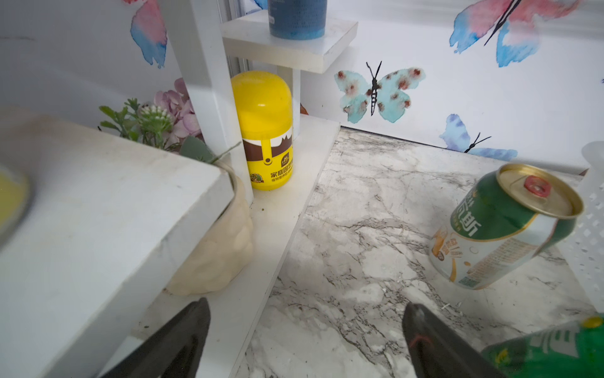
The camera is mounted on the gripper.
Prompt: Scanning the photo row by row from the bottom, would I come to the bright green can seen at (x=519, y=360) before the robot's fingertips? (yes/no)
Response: Yes.

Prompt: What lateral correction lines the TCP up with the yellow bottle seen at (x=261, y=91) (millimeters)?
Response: Approximately 43mm to the left.

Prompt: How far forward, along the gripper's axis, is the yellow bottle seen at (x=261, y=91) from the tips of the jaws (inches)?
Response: 6.6in ahead.

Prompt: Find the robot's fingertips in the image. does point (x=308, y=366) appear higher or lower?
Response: In the image, point (x=308, y=366) appears lower than the robot's fingertips.

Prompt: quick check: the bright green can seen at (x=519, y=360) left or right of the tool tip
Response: Hmm, right.

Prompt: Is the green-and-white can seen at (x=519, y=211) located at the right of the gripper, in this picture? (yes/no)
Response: Yes.

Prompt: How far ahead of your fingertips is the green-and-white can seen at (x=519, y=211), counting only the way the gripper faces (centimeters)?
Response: About 6.7cm along the axis.

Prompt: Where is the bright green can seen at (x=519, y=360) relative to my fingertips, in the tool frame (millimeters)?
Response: Shift 144mm to the right, 70mm down and 17mm forward.

